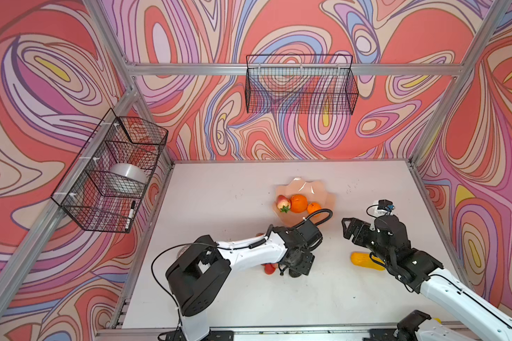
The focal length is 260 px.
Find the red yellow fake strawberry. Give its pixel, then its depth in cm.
(282, 203), 99.0 cm
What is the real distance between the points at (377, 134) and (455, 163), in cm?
33.4
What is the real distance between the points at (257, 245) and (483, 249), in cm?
78.5
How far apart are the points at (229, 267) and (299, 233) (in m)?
0.276
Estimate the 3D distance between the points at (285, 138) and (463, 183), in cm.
72.5
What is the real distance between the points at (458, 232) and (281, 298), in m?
0.712
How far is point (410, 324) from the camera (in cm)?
68.5
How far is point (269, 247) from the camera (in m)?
0.578
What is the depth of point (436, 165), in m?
1.113
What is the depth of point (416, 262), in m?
0.572
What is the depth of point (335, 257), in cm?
92.3
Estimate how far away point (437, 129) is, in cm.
111.1
